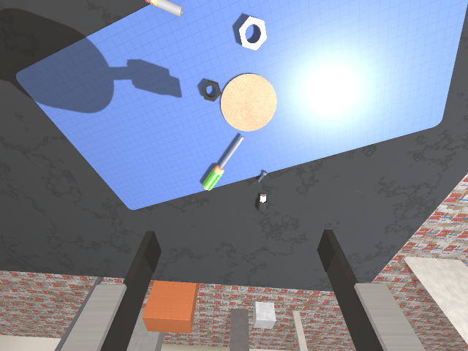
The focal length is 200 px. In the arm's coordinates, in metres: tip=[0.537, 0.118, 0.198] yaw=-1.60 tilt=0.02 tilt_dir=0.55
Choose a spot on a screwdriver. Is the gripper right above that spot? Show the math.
Screwdriver: at (219, 169)
Going straight down, the gripper lands at: (238, 120)
Gap right in the picture ≈ -0.034 m
Gap up in the picture ≈ -0.087 m
Picture right, in the arm's axes = (cos(yaw), sin(yaw)) = (cos(-1.60), sin(-1.60)) = (-0.029, -1.000)
Picture up, in the arm's axes = (-sin(yaw), cos(yaw)) = (1.000, -0.029)
Move = gap right * picture right + gap up * picture up = -0.034 * (-0.029, -1.000) + (-0.087) * (1.000, -0.029) = (-0.086, 0.037) m
Goal = tip + move = (0.537, 0.118) + (-0.086, 0.037) = (0.451, 0.155) m
Distance to move = sqrt((-0.086)^2 + 0.037^2) = 0.094 m
Lined up (within 0.02 m)? 0.094 >= 0.02, so no
